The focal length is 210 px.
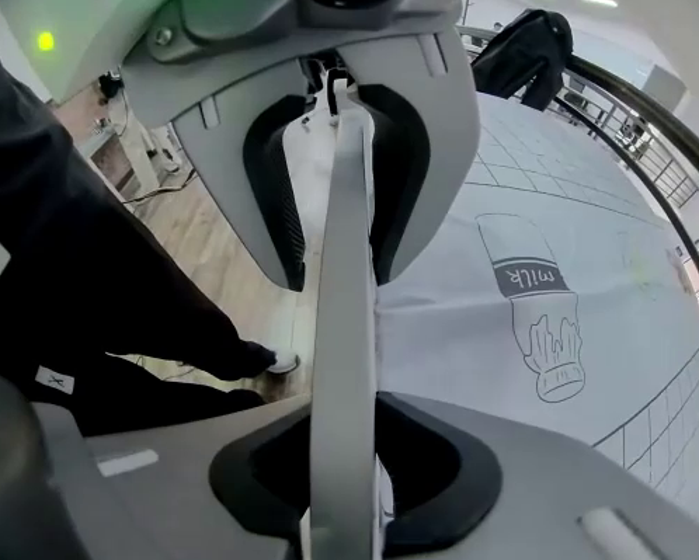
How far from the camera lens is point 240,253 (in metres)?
1.099

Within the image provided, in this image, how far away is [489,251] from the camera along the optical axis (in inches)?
6.71

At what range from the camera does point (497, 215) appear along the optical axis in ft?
0.629

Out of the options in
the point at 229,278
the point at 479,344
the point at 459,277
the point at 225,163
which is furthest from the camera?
the point at 229,278

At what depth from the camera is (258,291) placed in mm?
989

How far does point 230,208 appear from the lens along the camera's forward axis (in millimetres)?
77

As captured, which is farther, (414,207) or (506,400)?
(506,400)

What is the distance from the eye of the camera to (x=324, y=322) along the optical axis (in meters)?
0.081

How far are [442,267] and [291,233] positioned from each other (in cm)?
12.5

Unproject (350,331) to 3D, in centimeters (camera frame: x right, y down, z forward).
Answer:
(0.0, 2.0, 7.8)

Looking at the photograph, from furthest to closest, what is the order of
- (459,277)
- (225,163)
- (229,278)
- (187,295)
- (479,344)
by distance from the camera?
(229,278)
(187,295)
(459,277)
(479,344)
(225,163)

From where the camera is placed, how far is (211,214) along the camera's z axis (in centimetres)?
127.2

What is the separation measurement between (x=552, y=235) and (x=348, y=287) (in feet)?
0.817

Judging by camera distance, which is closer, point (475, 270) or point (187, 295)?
point (475, 270)

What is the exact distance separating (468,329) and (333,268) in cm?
11.2

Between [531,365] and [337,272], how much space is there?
159 mm

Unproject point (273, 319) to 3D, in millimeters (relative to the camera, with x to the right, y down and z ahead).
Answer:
(-349, 178, 928)

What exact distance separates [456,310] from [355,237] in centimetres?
10.0

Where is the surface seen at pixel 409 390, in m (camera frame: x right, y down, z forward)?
(0.038, 0.071, 0.123)

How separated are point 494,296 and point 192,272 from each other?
4.472ft

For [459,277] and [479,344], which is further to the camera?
[459,277]

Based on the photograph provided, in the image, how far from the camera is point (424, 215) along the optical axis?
3.27 inches

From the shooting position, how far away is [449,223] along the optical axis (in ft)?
0.615
